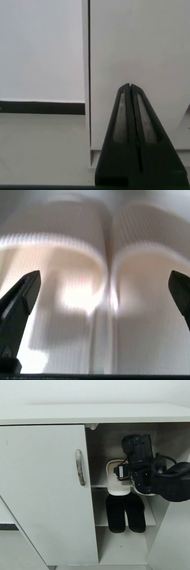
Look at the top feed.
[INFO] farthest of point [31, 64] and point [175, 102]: point [31, 64]
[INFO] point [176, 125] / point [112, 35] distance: 28.1 cm
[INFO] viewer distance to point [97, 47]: 26.1 cm
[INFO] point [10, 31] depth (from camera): 51.8 cm
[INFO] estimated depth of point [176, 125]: 39.9 cm
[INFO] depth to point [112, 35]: 24.9 cm
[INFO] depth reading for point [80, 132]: 65.2 cm
